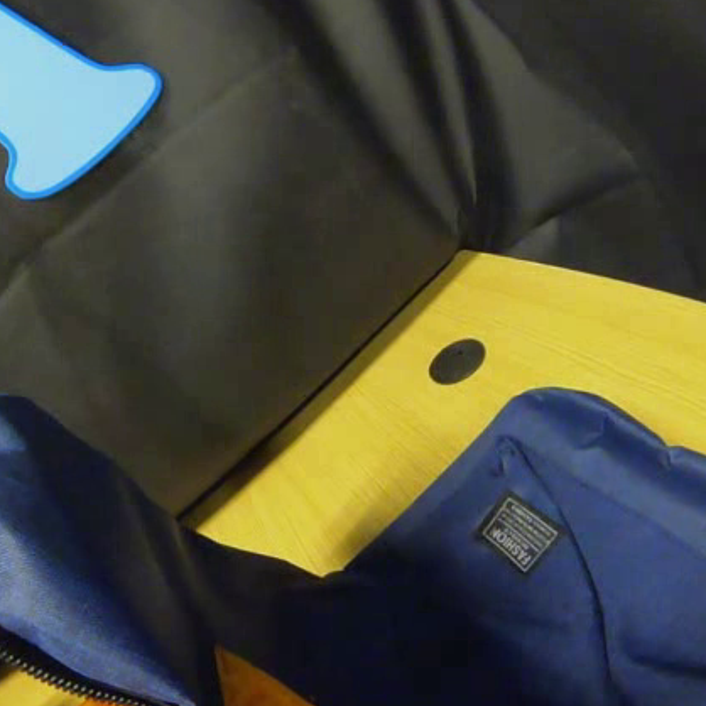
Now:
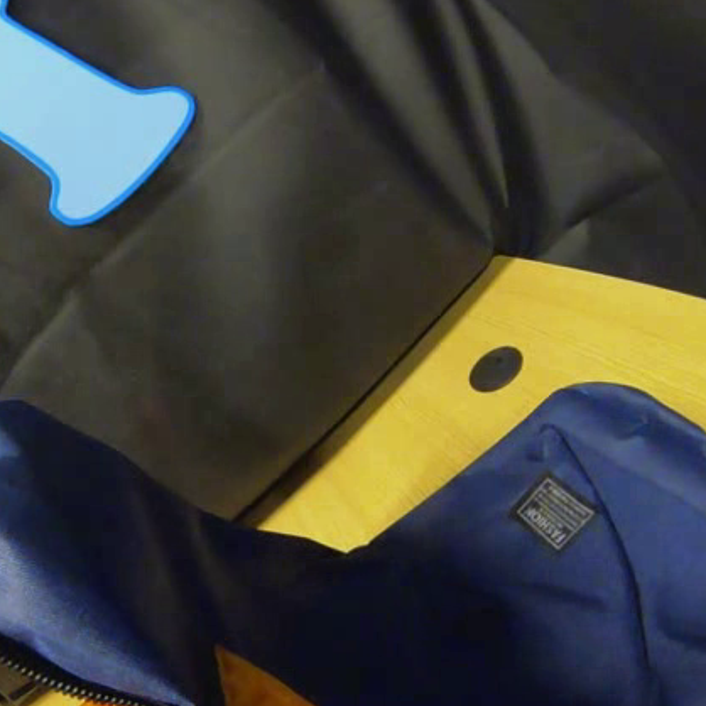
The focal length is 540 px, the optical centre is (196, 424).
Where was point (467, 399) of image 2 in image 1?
[427, 392]
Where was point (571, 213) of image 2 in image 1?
[541, 210]
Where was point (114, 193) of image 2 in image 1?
[71, 168]
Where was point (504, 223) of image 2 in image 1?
[471, 217]
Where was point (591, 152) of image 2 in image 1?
[565, 150]
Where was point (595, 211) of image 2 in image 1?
[565, 209]
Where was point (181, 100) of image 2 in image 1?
[148, 78]
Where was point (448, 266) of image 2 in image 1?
[412, 257]
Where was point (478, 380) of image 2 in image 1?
[439, 373]
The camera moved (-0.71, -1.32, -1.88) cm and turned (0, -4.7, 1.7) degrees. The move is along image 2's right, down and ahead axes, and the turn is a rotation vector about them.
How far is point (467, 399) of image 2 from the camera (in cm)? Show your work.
In image 1: (427, 392)
Lens distortion: too large to triangulate
Estimated depth: about 44.5 cm
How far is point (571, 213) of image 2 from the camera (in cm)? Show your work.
In image 1: (541, 210)
Lens distortion: too large to triangulate
Estimated depth: about 46.9 cm
